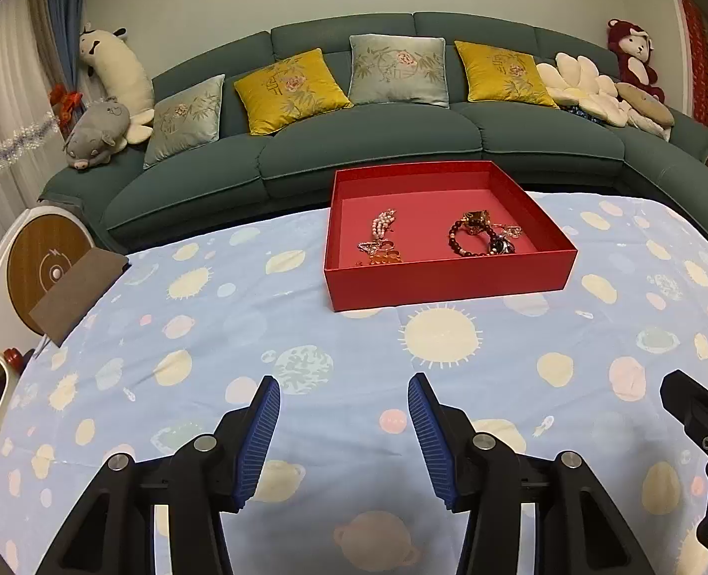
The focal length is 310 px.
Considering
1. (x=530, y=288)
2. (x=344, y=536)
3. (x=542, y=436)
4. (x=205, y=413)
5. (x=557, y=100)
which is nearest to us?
(x=344, y=536)

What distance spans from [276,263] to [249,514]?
0.277m

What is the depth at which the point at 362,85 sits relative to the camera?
1.098 metres

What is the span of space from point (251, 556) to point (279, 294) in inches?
9.76

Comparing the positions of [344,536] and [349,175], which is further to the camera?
[349,175]

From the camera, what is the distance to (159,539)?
0.132 m

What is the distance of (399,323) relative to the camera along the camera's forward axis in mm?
266

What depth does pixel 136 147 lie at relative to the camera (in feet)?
3.624

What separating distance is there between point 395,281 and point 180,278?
296mm

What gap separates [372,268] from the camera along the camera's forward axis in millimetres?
253

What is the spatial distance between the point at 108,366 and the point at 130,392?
7.1cm

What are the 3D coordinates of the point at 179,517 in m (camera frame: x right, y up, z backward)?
(-0.037, -0.048, -0.044)

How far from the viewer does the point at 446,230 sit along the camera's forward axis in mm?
368

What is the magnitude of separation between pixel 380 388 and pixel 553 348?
151 millimetres

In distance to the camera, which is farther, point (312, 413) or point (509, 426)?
point (312, 413)

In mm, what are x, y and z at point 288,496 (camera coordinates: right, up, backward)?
(-42, -136, -165)

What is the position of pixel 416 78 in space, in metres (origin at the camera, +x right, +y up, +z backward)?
(0.260, 0.857, -1.033)

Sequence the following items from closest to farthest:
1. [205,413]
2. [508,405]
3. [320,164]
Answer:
[508,405] → [205,413] → [320,164]

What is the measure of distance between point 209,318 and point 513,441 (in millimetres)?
306

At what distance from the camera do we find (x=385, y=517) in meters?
0.149

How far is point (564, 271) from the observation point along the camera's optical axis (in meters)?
0.250

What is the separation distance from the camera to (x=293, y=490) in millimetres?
168
